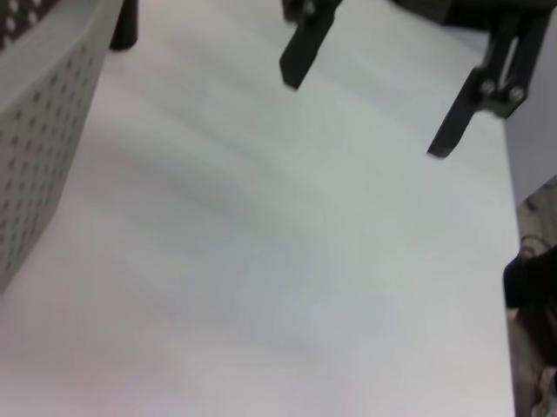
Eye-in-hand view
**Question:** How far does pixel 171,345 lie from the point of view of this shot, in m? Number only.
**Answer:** 0.268

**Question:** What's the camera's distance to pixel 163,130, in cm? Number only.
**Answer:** 36.4

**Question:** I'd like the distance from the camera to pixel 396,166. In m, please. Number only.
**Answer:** 0.467

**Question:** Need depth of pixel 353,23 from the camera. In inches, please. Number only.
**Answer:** 24.6

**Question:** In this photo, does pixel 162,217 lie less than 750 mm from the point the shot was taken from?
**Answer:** yes

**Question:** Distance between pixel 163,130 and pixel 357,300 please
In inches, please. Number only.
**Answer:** 6.8

